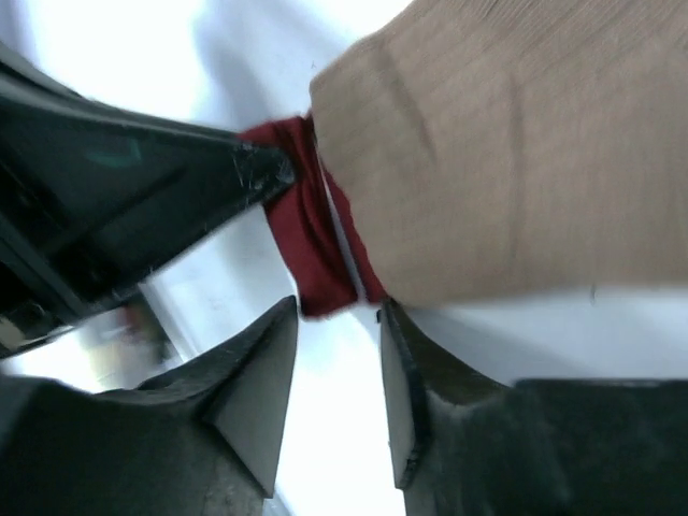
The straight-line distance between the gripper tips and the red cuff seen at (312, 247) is 2.3 cm.
